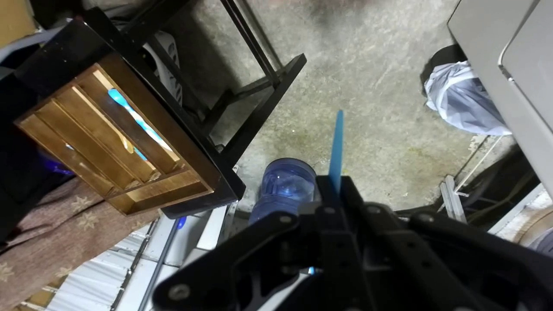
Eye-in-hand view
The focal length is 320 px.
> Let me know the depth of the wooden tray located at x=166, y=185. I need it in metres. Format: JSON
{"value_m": 0.716}
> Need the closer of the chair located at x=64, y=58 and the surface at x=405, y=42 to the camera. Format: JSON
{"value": "chair located at x=64, y=58"}
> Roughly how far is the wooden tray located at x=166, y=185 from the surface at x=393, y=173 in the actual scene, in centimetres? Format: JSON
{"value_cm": 110.9}
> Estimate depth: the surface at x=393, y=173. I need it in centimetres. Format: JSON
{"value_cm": 149.2}
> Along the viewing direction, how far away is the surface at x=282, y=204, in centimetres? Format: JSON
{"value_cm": 139.3}
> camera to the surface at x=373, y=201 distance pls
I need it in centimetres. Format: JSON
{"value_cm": 163.9}
